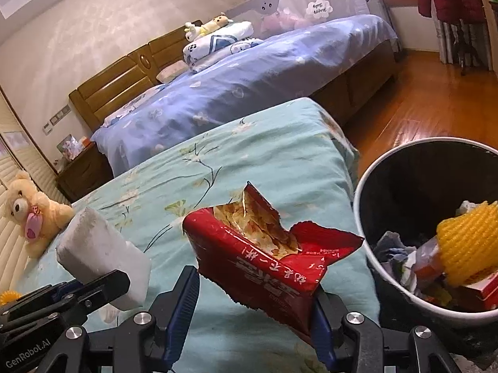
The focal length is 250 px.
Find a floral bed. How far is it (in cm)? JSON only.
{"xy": [241, 142], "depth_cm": 34.5}
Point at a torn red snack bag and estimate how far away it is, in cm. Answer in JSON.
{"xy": [264, 257], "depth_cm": 9.5}
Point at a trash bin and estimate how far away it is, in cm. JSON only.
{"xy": [359, 209], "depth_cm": 19.4}
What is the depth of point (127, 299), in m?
0.17
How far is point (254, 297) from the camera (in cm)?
10.5
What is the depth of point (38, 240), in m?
0.47
